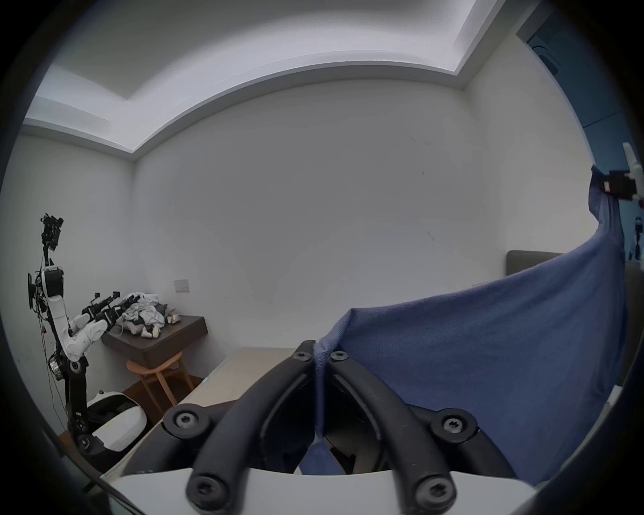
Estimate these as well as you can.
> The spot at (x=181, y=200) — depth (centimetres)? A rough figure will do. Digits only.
117
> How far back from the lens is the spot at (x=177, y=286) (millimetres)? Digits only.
1235
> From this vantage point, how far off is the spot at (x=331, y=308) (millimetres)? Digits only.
1110
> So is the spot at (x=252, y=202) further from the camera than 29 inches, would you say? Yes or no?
yes
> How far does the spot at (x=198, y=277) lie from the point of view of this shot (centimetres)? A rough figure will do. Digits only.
120
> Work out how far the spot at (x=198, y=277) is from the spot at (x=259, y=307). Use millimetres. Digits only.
533
